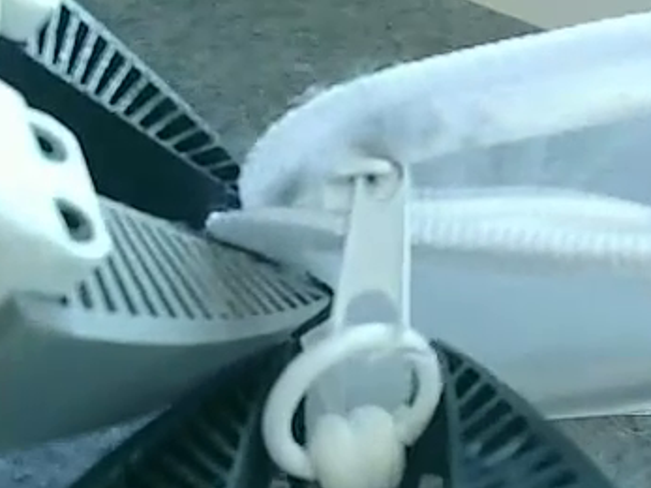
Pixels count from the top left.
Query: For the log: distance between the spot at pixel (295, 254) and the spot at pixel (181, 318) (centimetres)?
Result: About 3.4cm.
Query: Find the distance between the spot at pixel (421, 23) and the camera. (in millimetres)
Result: It's about 502mm away.
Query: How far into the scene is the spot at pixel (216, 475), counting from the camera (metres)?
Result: Somewhere near 0.100m.
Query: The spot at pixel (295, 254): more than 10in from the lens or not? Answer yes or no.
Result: no
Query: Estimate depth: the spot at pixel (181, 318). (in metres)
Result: Looks like 0.111m.
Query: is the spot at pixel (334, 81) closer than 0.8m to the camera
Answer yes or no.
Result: yes
